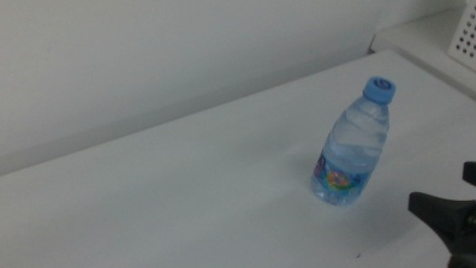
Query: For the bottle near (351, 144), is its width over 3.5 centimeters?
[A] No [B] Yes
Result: [B] Yes
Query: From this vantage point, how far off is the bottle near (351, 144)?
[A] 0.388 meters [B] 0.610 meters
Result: [B] 0.610 meters
